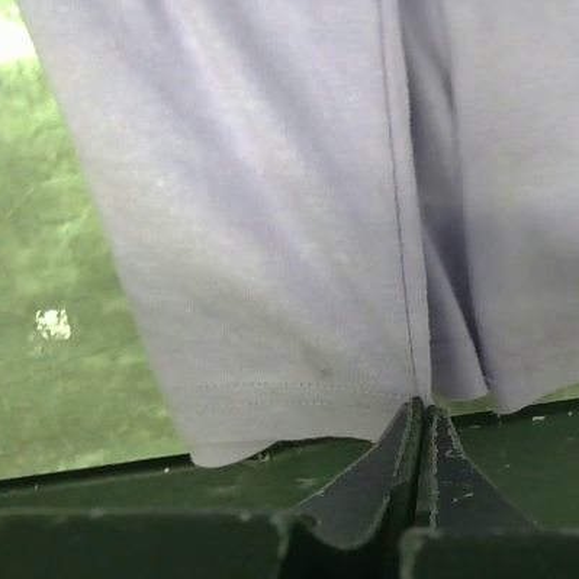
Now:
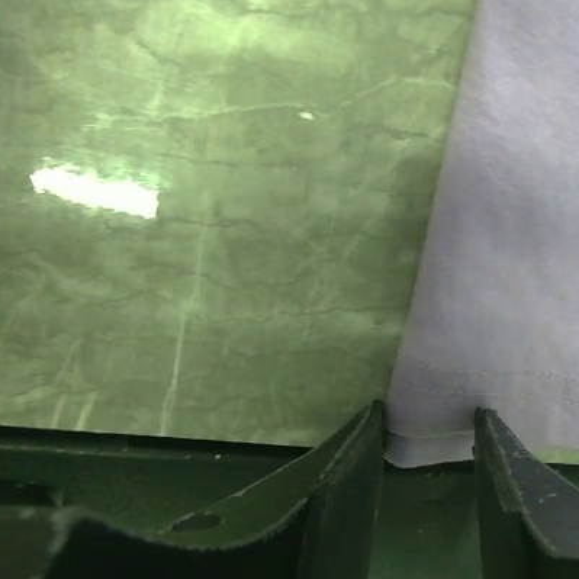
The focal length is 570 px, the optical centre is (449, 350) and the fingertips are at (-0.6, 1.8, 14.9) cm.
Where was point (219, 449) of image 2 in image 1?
[36, 482]
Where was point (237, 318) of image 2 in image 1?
[4, 383]
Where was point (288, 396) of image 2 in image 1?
[71, 430]
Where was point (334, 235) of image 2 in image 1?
[47, 306]
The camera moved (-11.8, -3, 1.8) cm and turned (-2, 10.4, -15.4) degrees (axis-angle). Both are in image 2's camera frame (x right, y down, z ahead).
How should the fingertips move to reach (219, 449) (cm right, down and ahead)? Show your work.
Match in image 1: (36, 482)
Lens distortion: small
Without the rotation = (36, 482) rotated by (2, -10.4, 15.4) degrees = (-167, 334)
Parallax in x = -167 - 219 = -386 px
Pixels from centre = -167 - 449 = -616 px
Depth = (focal length × move right - pixels from centre × move ahead) / parallax = (570 × (-11.8) - (-616) × 1.8) / (-386) = (-6726 - (-1108.8)) / (-386) = -5617.2 / (-386) = 14.6 cm
Right of the camera = (x - centre x) × depth / focal length = (219 - 449) × 14.6 / 570 = -5.9 cm
Down from the camera = (y - centre y) × depth / focal length = (449 - 350) × 14.6 / 570 = 2.5 cm
From the fingertips = (right, down, depth) - fingertips = (-5.9, 2.5, 14.6) - (-0.6, 1.8, 14.9) = (-5.3, 0.7, -0.3) cm
Would closing now pinch that exact spot? no
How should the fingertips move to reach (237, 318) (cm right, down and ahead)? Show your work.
Match in image 1: (4, 383)
Lens distortion: small
Without the rotation = (4, 383) rotated by (2, -10.4, 15.4) degrees = (-181, 210)
Parallax in x = -181 - 237 = -418 px
Pixels from centre = -181 - 449 = -630 px
Depth = (focal length × move right - pixels from centre × move ahead) / parallax = (570 × (-11.8) - (-630) × 1.8) / (-418) = (-6726 - (-1134)) / (-418) = -5592 / (-418) = 13.4 cm
Right of the camera = (x - centre x) × depth / focal length = (237 - 449) × 13.4 / 570 = -5.0 cm
Down from the camera = (y - centre y) × depth / focal length = (318 - 350) × 13.4 / 570 = -0.8 cm
From the fingertips = (right, down, depth) - fingertips = (-5.0, -0.8, 13.4) - (-0.6, 1.8, 14.9) = (-4.4, -2.6, -1.5) cm
Would closing now pinch that exact spot? no
